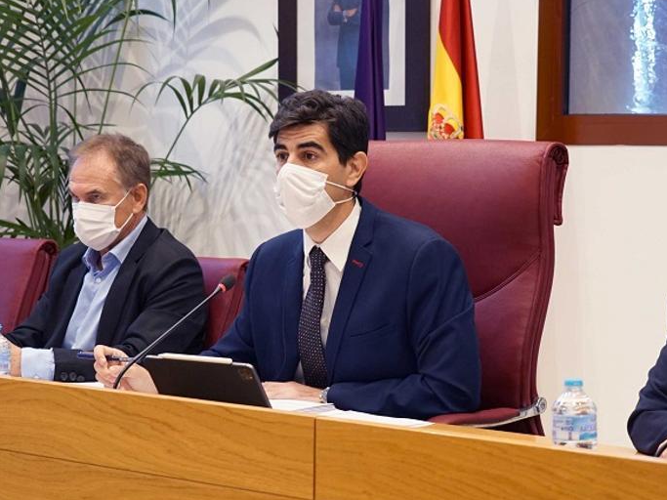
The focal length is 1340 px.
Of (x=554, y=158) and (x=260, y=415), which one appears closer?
(x=260, y=415)

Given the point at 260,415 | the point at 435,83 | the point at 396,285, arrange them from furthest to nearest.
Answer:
the point at 435,83
the point at 396,285
the point at 260,415

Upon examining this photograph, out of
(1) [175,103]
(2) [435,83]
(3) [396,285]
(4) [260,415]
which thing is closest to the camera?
(4) [260,415]

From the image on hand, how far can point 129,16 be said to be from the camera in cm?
452

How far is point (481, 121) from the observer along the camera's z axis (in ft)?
12.7

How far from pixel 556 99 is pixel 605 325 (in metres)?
0.66

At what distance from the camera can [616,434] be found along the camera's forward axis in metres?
3.81

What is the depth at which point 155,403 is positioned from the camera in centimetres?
216

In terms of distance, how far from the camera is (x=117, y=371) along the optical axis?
2.66m

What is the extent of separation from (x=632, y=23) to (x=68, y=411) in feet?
7.00

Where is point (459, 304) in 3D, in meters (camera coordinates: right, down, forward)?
(0.26, 0.11, 2.79)

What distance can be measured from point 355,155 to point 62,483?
1064 mm

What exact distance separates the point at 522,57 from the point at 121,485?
2138 millimetres

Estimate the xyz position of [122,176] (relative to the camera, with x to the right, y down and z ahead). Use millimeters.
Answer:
(-532, -186, 3402)

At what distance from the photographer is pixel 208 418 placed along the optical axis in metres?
2.10

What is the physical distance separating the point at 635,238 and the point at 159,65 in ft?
6.14

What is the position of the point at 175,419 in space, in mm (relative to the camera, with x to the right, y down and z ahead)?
(-252, 270, 2141)

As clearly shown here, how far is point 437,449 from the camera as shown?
1871mm

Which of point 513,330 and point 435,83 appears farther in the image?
point 435,83

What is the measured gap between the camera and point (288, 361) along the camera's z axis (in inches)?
116

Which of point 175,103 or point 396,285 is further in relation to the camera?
point 175,103

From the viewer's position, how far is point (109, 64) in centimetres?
478

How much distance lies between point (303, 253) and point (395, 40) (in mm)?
1307
